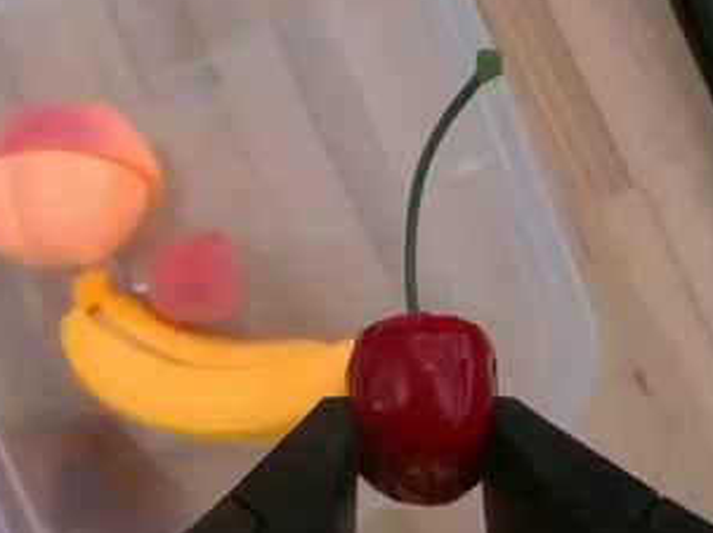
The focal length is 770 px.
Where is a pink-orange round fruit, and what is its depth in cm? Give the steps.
Pixel: (62, 178)
Edge pixels: (2, 130), (119, 246)
Span in pixels = √((119 - 2)² + (246 - 130)²) = 165 px
Actual span ≈ 4.6 cm
Depth = focal length × actual span / span in pixels = 770 × 4.6 / 165 = 21.5 cm
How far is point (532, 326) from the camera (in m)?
0.27
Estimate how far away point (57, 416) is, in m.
0.26
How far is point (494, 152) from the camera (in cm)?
26.8
